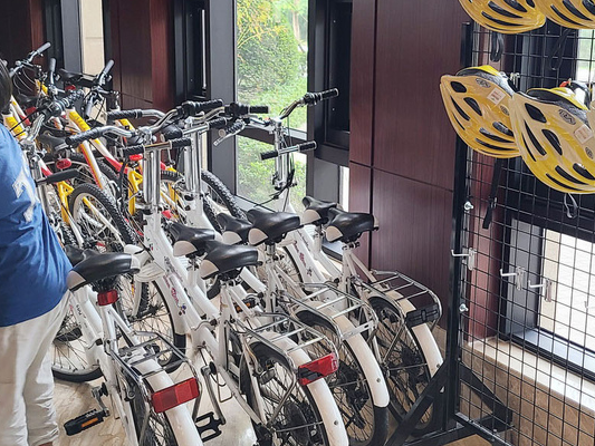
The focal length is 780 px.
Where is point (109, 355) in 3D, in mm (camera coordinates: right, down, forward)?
(-520, 369, 2268)

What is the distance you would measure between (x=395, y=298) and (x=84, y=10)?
5.44 metres

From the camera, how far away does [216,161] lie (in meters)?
4.92

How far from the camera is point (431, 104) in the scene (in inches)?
109

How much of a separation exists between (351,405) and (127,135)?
1.28 m

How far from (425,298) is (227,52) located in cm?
252

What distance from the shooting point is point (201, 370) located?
2372mm

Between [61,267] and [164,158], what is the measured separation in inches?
68.4

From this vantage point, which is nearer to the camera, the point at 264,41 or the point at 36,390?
the point at 36,390

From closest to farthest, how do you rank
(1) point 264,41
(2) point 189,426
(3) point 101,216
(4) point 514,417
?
(2) point 189,426 → (4) point 514,417 → (3) point 101,216 → (1) point 264,41

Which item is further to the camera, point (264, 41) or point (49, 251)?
point (264, 41)

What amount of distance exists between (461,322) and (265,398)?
0.65 m

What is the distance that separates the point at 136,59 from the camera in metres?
5.18

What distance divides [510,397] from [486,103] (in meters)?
1.06

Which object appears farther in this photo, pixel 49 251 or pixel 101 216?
pixel 101 216

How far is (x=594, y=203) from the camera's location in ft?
7.36

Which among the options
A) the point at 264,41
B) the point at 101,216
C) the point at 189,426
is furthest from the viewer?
the point at 264,41

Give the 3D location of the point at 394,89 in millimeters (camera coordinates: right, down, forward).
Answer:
(374, -513, 2945)

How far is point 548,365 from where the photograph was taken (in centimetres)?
253

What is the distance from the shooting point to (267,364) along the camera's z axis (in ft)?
7.37

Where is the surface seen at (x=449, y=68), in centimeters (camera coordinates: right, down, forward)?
(53, -54, 266)

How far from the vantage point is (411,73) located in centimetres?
285

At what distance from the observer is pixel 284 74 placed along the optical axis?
4170 mm
